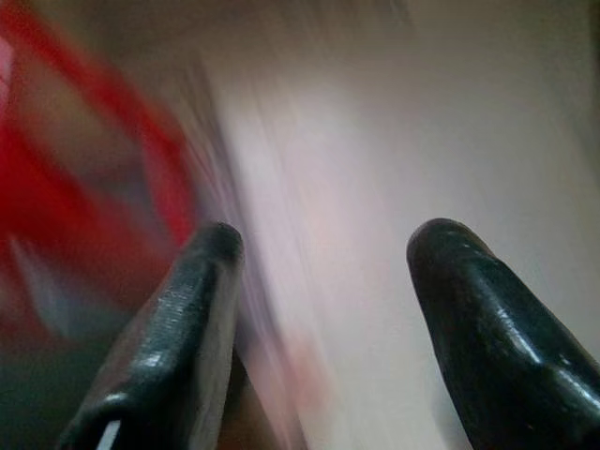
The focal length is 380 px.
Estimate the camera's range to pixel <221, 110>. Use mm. 865 millimeters.
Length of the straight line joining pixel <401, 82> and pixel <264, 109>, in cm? Around 31.9 centimeters, point to point.
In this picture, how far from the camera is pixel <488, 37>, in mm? Around 875 millimeters.
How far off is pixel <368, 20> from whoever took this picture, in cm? 90.8 centimeters from the camera.
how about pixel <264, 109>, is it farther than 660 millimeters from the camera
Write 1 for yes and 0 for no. 1
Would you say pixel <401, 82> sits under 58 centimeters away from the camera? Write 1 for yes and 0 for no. 0
